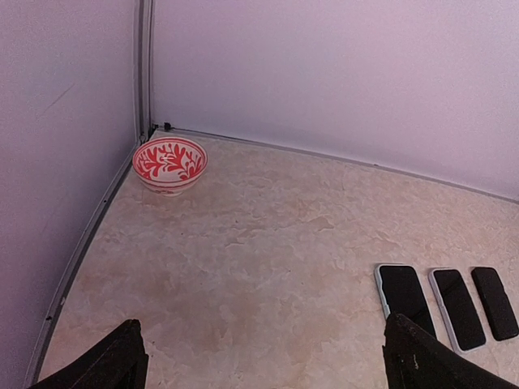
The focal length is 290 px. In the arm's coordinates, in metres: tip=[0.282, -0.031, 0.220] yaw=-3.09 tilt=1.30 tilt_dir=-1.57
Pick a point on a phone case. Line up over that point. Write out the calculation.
Phone case: at (443, 312)
Going straight down, the gripper lands: below the picture
Offset right in the picture ≈ 0.318 m
Offset up in the picture ≈ 0.100 m
Picture right, in the arm's axes = (cos(yaw), sin(yaw)) = (cos(-3.09), sin(-3.09)) = (-0.999, -0.052)
Picture up, in the arm's axes = (-sin(yaw), cos(yaw)) = (0.052, -0.999)
Move = offset right × picture right + offset up × picture up = 0.318 × (-0.999, -0.052) + 0.100 × (0.052, -0.999) = (-0.312, -0.116) m
New position = tip + move = (0.282, -0.031) + (-0.312, -0.116) = (-0.030, -0.147) m
Length of the move = √((-0.312)² + (-0.116)²) = 0.333 m
Lined up before moving (within 0.02 m)? 0.333 ≥ 0.02, so no
